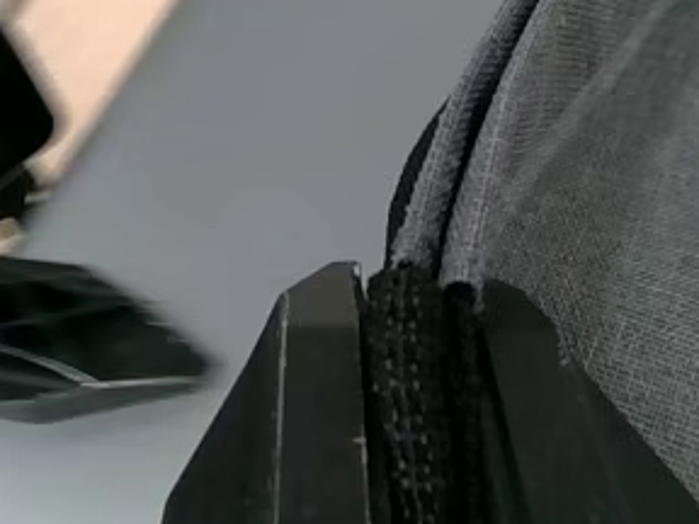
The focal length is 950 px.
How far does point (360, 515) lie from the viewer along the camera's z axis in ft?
0.206

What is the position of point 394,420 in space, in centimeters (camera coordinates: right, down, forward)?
(0.3, 1.2, 7.3)

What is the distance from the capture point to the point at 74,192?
0.698 feet

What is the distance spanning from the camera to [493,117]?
0.099m

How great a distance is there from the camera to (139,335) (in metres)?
0.164

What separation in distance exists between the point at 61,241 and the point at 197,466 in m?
0.145

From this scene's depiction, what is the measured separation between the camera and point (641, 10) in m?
0.129

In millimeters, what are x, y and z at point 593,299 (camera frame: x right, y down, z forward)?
(28, 4, 112)

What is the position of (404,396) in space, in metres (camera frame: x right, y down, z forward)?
(0.004, 0.010, 0.075)

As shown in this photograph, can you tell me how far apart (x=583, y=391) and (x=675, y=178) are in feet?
0.194

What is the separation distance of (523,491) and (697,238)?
65mm

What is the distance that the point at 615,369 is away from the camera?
10.8 cm

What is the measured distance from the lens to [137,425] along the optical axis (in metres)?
0.166

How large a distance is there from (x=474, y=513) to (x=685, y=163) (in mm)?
74

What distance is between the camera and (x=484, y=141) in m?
0.098

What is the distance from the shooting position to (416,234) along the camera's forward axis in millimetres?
94
